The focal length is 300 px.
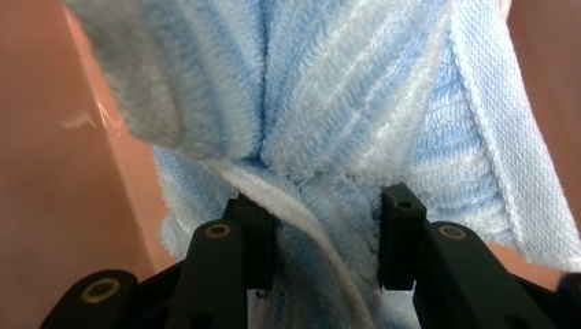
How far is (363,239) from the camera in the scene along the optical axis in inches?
3.30

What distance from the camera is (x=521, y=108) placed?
0.277 ft

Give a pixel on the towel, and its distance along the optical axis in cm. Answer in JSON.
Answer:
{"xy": [322, 137], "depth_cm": 8.0}

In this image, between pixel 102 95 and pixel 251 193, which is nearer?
pixel 251 193

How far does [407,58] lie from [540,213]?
62mm

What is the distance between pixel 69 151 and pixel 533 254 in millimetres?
191

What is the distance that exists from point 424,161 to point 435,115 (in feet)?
0.046

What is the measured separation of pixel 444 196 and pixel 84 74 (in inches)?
6.48

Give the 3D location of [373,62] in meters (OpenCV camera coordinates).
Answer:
(0.021, -0.026, 0.076)

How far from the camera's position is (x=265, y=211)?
79mm

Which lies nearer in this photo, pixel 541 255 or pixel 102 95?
pixel 541 255

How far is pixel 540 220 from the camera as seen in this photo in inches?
3.50

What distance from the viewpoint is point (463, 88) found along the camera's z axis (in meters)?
0.087

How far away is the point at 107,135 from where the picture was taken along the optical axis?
0.143 m

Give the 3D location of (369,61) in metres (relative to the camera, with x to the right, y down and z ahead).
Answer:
(0.020, -0.026, 0.075)

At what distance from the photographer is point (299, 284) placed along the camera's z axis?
82 millimetres

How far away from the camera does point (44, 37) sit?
0.139 m

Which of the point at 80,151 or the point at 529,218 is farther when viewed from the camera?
the point at 80,151
